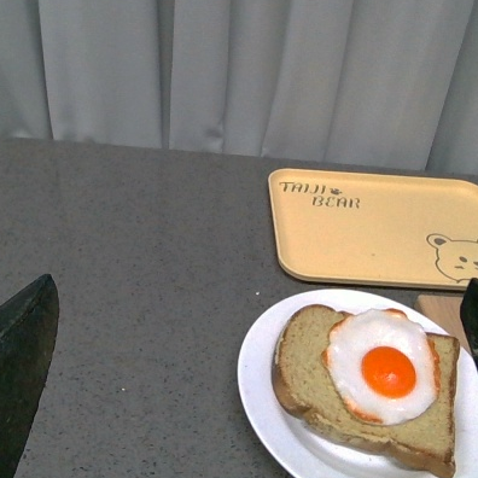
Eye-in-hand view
<question>The plate at (313, 459): nearer than 200 mm to the end effector's fingertips? Answer yes or no.</question>
<answer>no</answer>
